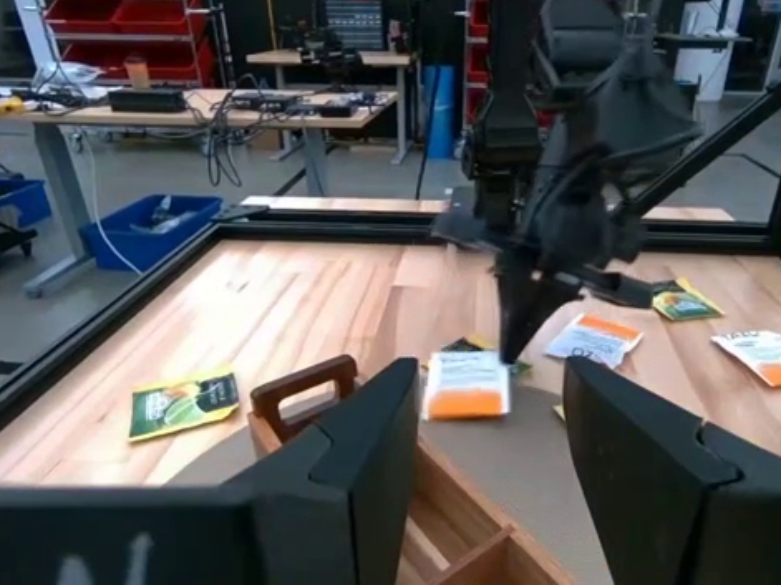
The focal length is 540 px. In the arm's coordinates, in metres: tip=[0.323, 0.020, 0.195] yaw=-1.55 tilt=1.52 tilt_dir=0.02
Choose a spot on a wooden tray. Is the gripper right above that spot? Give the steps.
Wooden tray: at (438, 552)
Going straight down, the gripper lands: below the picture
Error right in the picture ≈ -0.013 m
Error up in the picture ≈ 0.119 m
Picture right, in the arm's axes = (cos(yaw), sin(yaw)) = (cos(-1.55), sin(-1.55)) = (0.021, -1.000)
Picture up, in the arm's axes = (-sin(yaw), cos(yaw)) = (1.000, 0.021)
Move = error right × picture right + error up × picture up = -0.013 × (0.021, -1.000) + 0.119 × (1.000, 0.021) = (0.119, 0.015) m
Goal = tip + move = (0.323, 0.020) + (0.119, 0.015) = (0.442, 0.035) m
Length of the move = √(0.119² + 0.015²) = 0.120 m
Lined up (within 0.02 m)? 0.120 ≥ 0.02, so no
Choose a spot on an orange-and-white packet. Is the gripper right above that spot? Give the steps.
Orange-and-white packet: at (468, 377)
Going straight down, the gripper lands: below the picture
Error right in the picture ≈ 0.010 m
Error up in the picture ≈ 0.280 m
Picture right, in the arm's axes = (cos(yaw), sin(yaw)) = (cos(-1.55), sin(-1.55)) = (0.021, -1.000)
Picture up, in the arm's axes = (-sin(yaw), cos(yaw)) = (1.000, 0.021)
Move = error right × picture right + error up × picture up = 0.010 × (0.021, -1.000) + 0.280 × (1.000, 0.021) = (0.280, -0.004) m
Goal = tip + move = (0.323, 0.020) + (0.280, -0.004) = (0.603, 0.016) m
Length of the move = √(0.280² + (-0.004)²) = 0.280 m
Lined up (within 0.02 m)? 0.280 ≥ 0.02, so no
